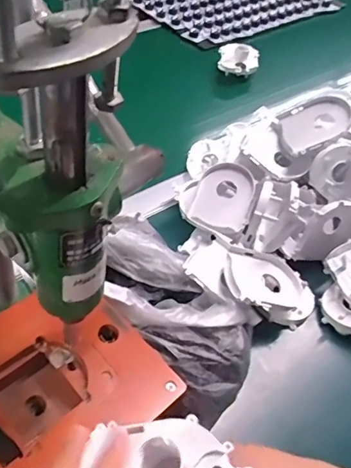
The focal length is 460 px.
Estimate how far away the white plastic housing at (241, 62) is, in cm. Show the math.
Edge pixels: (217, 62), (259, 62)
True span ≈ 7.7 cm
Span in the image = 259 − 217 = 42 px
Distance from the camera = focal length × true span / span in the image = 460 × 7.7 / 42 = 84.3 cm
